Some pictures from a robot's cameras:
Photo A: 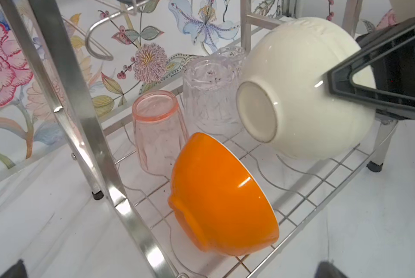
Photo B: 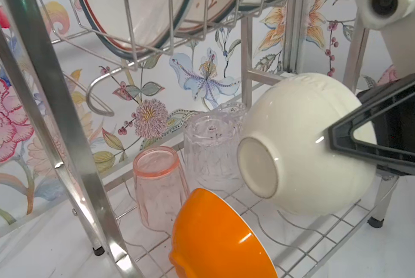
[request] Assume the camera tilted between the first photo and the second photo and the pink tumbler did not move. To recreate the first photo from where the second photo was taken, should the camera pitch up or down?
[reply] down
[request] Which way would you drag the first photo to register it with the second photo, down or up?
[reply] down
